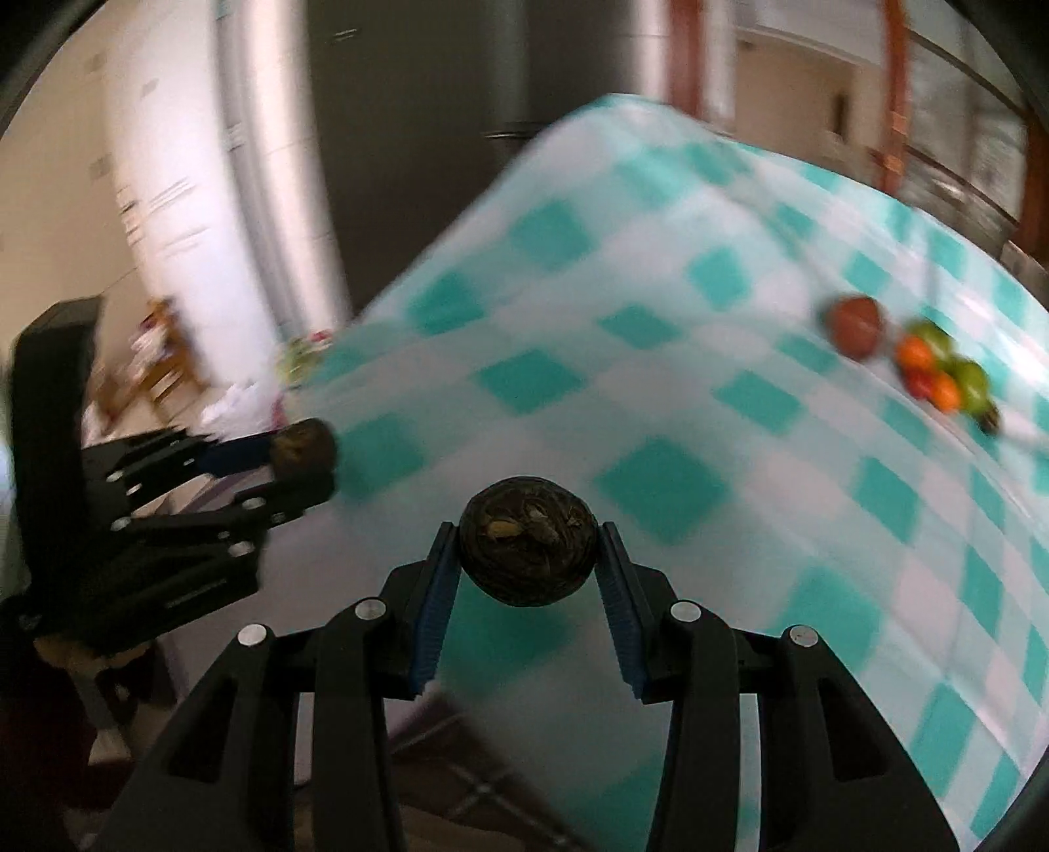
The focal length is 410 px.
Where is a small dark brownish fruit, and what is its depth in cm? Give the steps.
Position in the image: (526, 533)
Opposite edges: (459, 541), (596, 541)
Size in pixels = 596 - 459 = 137 px
Actual size ≈ 3.9 cm
Depth = focal length · actual size / size in pixels = 410 · 3.9 / 137 = 11.7 cm
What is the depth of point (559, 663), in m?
0.135
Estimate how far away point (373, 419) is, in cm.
23.3
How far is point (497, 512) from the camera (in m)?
0.112
